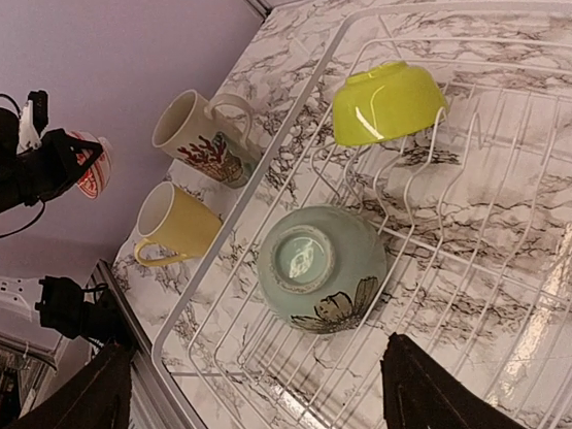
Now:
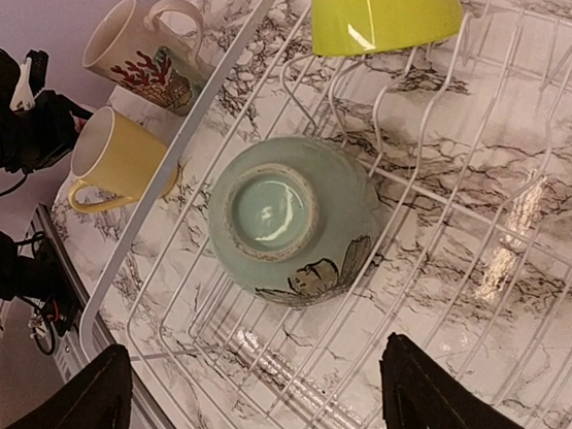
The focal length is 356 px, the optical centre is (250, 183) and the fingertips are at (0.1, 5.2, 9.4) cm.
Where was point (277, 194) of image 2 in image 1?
[306, 246]
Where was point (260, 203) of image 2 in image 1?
[294, 253]
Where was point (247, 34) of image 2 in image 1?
[289, 122]
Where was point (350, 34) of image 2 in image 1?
[361, 128]
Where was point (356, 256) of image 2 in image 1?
[365, 291]
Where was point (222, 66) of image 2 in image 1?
[270, 150]
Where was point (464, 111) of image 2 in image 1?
[455, 178]
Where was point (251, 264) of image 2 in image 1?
[288, 296]
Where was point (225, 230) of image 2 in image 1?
[269, 272]
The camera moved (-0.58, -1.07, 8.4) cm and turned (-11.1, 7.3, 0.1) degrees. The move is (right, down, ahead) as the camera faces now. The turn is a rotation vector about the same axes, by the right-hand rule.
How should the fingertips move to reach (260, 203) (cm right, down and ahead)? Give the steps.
Same point in image 1: (294, 253)
Lens distortion: small
With the camera's turn undone = (294, 253) rotated by (11.1, -7.3, -0.1) degrees = (248, 183)
Shift in y = 183 - 203 = -20 px
Pixels from centre = 183 - 183 = 0 px
Depth = (focal length × move down - pixels from centre × move ahead) / shift = (356 × (-1.07) - 0 × 8.4) / (-20) = (-380.92 - 0) / (-20) = -380.92 / (-20) = 19.0 cm
Right of the camera = (x - centre x) × depth / focal length = (260 - 250) × 19.0 / 356 = 0.5 cm
Down from the camera = (y - centre y) × depth / focal length = (203 - 183) × 19.0 / 356 = 1.1 cm
From the fingertips = (right, down, depth) - fingertips = (0.5, 1.1, 19.0) - (0.1, 5.2, 9.4) = (0.4, -4.1, 9.6) cm
Is that point where the fingertips would close? no
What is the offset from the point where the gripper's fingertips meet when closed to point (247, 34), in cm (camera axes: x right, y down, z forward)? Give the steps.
Same point in image 1: (289, 122)
Lens distortion: too large to triangulate
Estimated depth ≈ 22.8 cm
Right of the camera ≈ -0.1 cm
Down from the camera ≈ -10.2 cm
From the fingertips = (right, down, depth) - fingertips = (-0.1, -10.2, 22.8) - (0.1, 5.2, 9.4) = (-0.2, -15.4, 13.4) cm
Is that point where the fingertips would close? no
